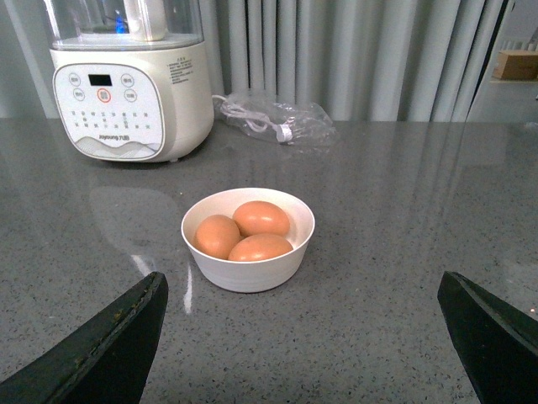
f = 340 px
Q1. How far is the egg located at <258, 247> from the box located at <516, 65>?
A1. 0.774 meters

